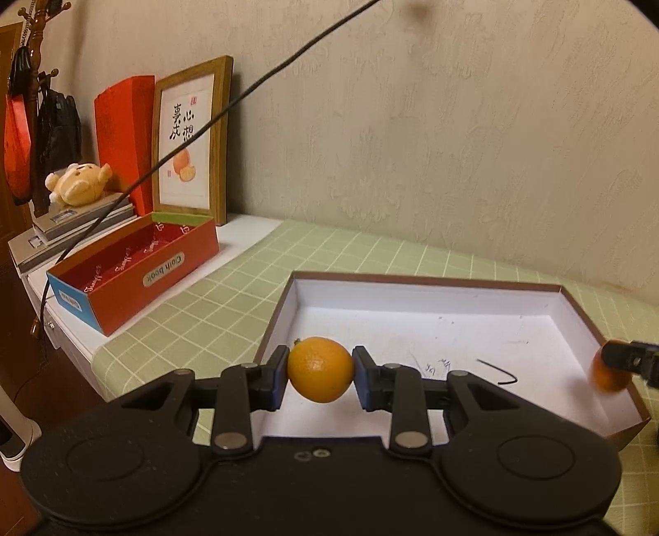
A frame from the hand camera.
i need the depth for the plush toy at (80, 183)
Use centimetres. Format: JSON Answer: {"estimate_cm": 55.3}
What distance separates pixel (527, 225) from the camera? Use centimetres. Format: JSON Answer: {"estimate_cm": 40.6}
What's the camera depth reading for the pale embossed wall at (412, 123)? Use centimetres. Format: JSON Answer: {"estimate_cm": 42.1}
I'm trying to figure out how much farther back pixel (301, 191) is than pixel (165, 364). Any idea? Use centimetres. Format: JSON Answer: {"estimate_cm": 30.6}
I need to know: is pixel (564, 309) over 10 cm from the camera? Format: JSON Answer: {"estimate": true}
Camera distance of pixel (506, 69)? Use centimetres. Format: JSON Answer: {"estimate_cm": 30.8}
